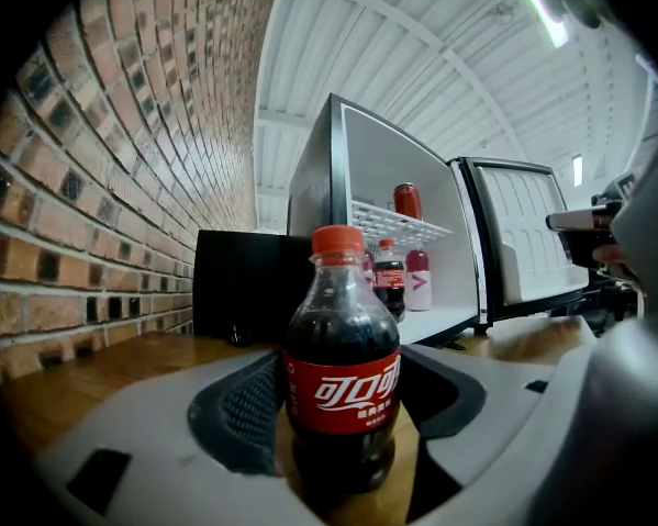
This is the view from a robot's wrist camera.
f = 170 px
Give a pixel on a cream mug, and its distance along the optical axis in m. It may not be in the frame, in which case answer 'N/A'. N/A
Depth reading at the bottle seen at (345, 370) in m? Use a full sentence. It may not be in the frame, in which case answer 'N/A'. The distance from the camera to the bottle seen at (345, 370) is 0.059 m.
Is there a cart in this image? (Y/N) N.
